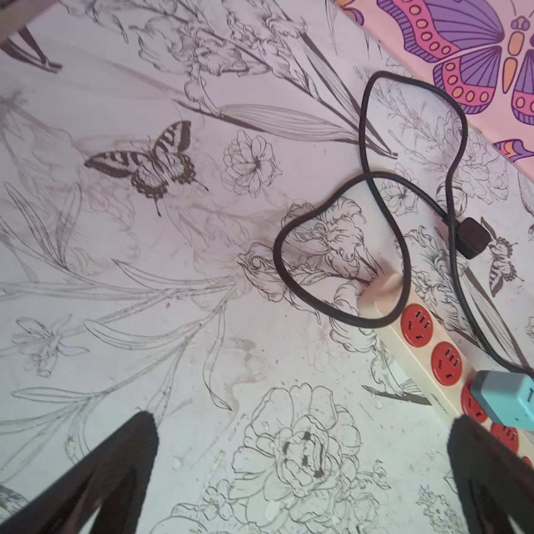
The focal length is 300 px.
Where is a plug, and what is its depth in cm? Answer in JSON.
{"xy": [507, 394], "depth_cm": 24.6}
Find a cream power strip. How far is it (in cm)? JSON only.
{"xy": [433, 362], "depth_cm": 27.7}
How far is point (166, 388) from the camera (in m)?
0.220
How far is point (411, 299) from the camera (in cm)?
28.7
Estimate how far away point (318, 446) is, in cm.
25.1
